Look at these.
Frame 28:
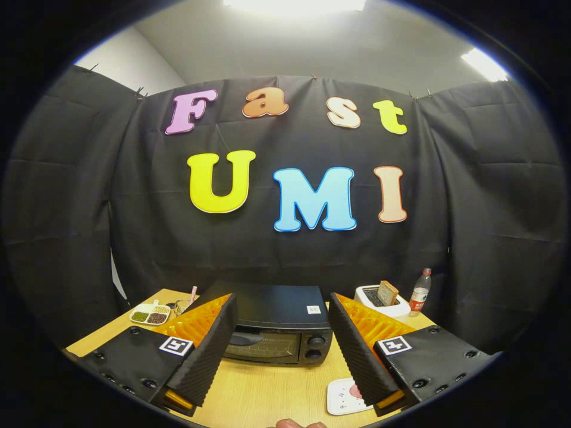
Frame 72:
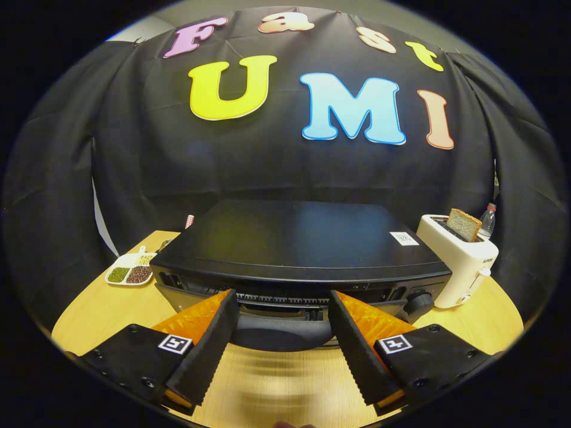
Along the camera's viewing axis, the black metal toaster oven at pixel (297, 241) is 21.0 cm out.
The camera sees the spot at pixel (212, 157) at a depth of 57.3 cm.
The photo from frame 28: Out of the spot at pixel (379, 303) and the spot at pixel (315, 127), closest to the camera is the spot at pixel (379, 303).
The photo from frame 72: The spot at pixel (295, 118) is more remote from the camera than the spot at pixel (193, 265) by 38.4 cm.
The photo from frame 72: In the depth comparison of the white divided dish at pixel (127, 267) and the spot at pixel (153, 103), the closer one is the white divided dish at pixel (127, 267).
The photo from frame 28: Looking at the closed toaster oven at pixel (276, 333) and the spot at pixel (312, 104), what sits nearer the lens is the closed toaster oven at pixel (276, 333).
